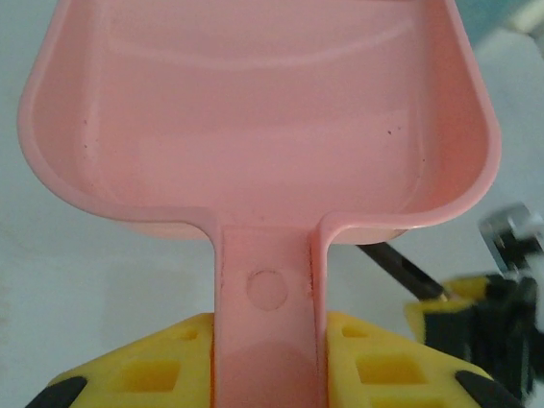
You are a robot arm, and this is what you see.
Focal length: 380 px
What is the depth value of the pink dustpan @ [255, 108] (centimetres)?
13.9 cm.

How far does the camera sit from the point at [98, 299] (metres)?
0.315 m.

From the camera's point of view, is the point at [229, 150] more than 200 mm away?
Nope.

